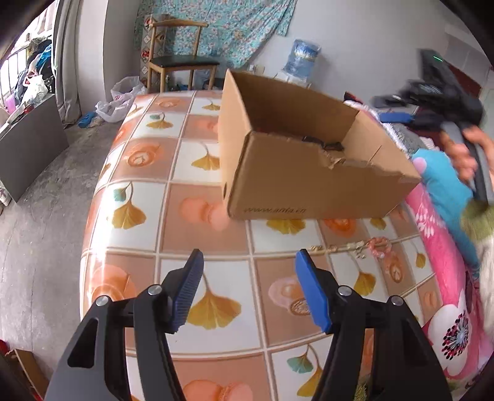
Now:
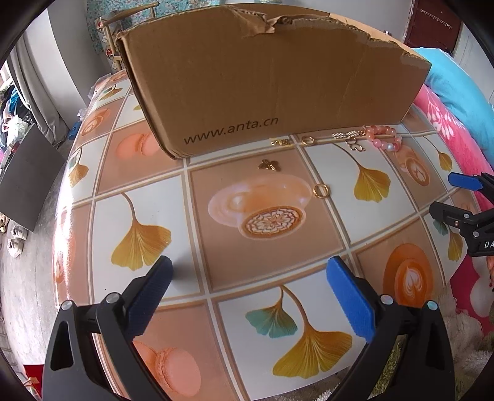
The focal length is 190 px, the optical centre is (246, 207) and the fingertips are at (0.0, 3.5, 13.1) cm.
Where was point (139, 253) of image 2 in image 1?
[213, 317]
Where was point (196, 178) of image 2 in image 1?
[259, 266]
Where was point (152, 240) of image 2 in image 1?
[225, 308]
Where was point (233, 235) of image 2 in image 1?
[284, 312]
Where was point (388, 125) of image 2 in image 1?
[382, 231]
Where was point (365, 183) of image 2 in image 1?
[360, 282]
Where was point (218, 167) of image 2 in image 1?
[275, 261]
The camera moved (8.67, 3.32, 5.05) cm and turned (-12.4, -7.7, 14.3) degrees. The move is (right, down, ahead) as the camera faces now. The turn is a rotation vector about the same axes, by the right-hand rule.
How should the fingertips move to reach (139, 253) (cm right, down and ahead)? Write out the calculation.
Match in image 1: (213, 317)
Lens distortion: too large to triangulate
Depth by eye ≈ 11.4 cm
Right of the camera ≈ -7.5 cm
Down from the camera ≈ 3.2 cm
Offset = (right, down, depth) − fingertips = (-7.5, 3.2, 11.4) − (0.0, 3.5, 13.1) = (-7.5, -0.3, -1.7) cm
Would the fingertips close on that exact spot? no
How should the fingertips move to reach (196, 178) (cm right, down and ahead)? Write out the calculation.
Match in image 1: (259, 266)
Lens distortion: small
With the camera's turn undone = (259, 266) rotated by (12.4, 7.7, -14.3) degrees = (293, 216)
Shift in x = 293 − 196 = 97 px
Pixels from centre = 293 − 246 = 47 px
Depth = (focal length × move right − pixels from centre × move ahead) ÷ shift = (190 × 8.67 − 47 × 5.05) ÷ 97 = (1647.3 − 237.35) ÷ 97 = 1409.95 ÷ 97 = 14.5 cm
Right of the camera ≈ -4.0 cm
Down from the camera ≈ -2.3 cm
Offset = (right, down, depth) − fingertips = (-4.0, -2.3, 14.5) − (0.0, 3.5, 13.1) = (-4.0, -5.8, 1.4) cm
Would the fingertips close on that exact spot? no
